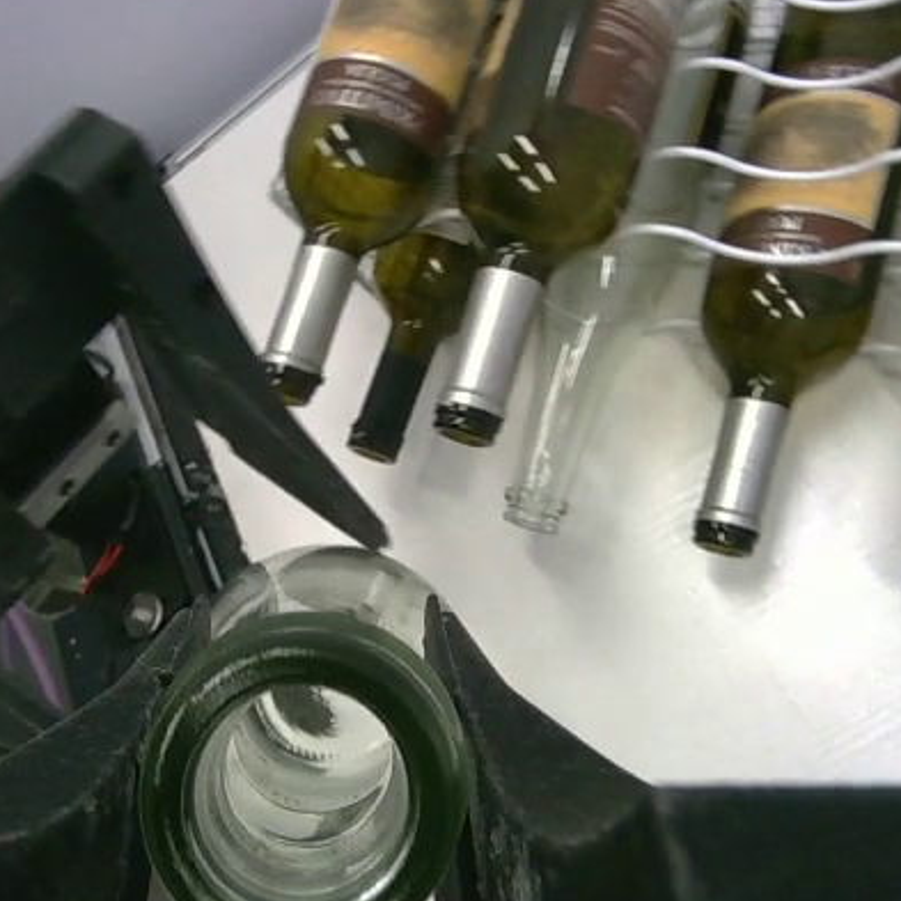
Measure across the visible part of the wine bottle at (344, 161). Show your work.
Physical span ~ 7.0 cm
Edge pixels: (287, 143), (431, 190)
Span in pixels = sqrt((431 - 287)**2 + (190 - 143)**2) = 151 px
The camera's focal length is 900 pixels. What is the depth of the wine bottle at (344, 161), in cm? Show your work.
Depth = focal length * physical span / span in pixels = 900 * 7.0 / 151 = 41.7 cm
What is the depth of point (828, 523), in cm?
42.3
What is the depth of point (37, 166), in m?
0.191
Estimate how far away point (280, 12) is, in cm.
68.3
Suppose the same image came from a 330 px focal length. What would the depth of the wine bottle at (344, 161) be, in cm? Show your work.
Depth = focal length * physical span / span in pixels = 330 * 7.0 / 151 = 15.3 cm
